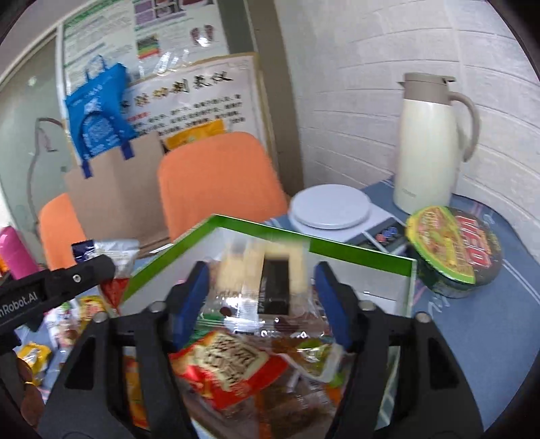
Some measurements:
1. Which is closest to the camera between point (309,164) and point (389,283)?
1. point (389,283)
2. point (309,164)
1
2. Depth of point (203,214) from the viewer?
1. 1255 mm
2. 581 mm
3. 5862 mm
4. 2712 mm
2
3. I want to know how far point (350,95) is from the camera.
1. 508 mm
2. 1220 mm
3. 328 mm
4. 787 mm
1
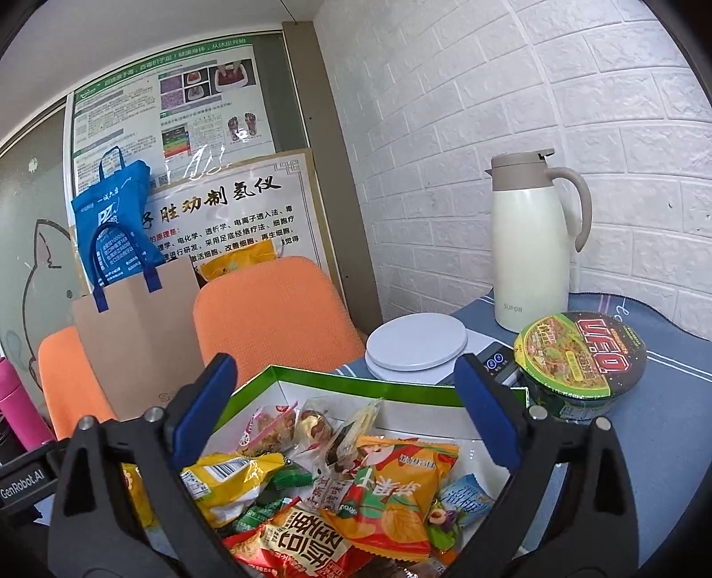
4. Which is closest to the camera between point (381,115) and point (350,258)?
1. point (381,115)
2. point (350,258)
1
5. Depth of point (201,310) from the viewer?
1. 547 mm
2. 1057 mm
1
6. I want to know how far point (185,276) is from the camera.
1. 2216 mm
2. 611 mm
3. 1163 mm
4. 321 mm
2
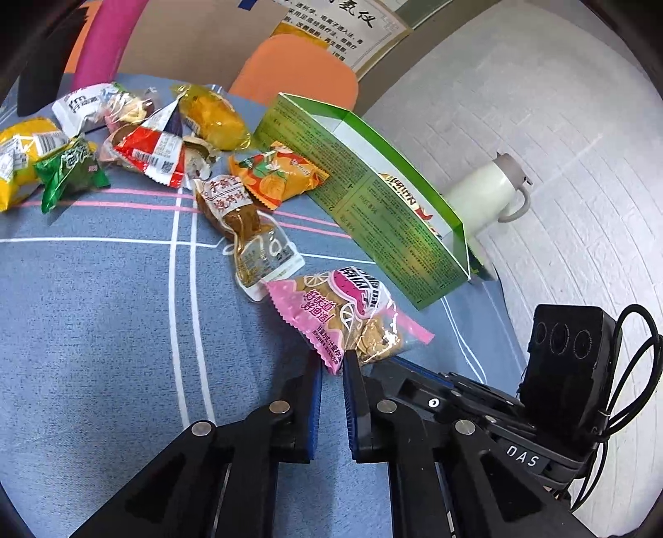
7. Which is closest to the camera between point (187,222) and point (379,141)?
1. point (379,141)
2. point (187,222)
2
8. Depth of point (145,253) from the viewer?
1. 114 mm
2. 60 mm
1
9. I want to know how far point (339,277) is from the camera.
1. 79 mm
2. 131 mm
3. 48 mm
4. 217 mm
2
